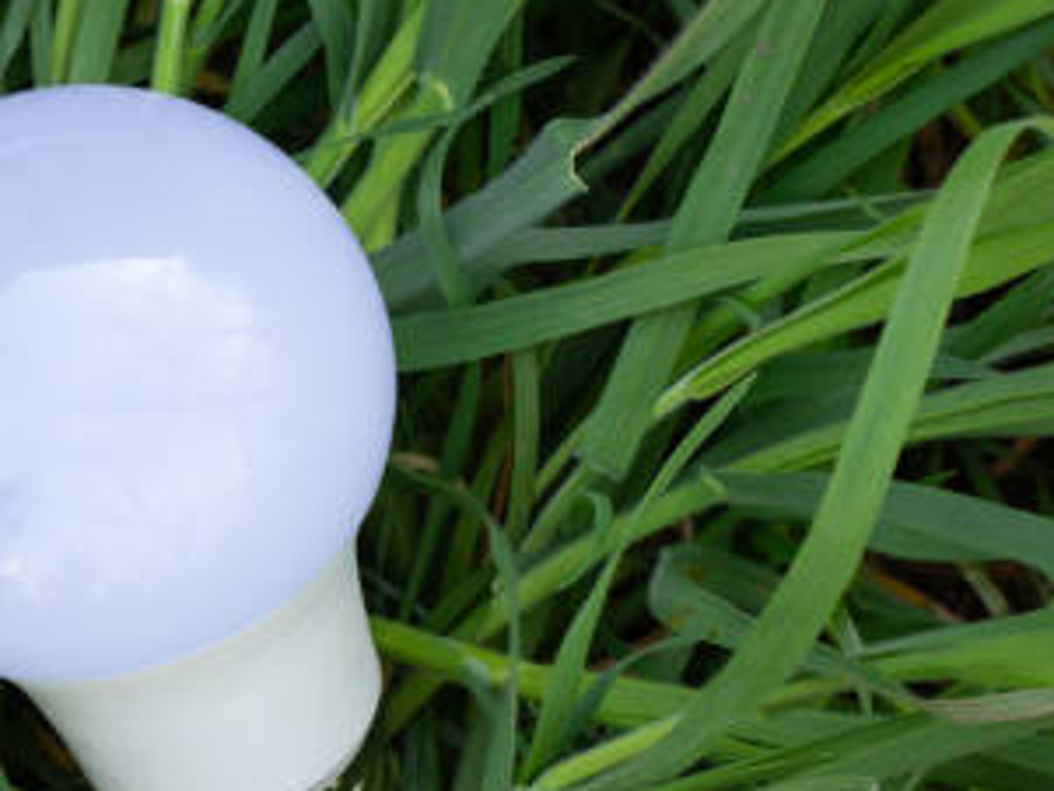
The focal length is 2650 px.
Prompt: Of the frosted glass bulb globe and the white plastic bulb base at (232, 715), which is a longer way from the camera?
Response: The white plastic bulb base is more distant.

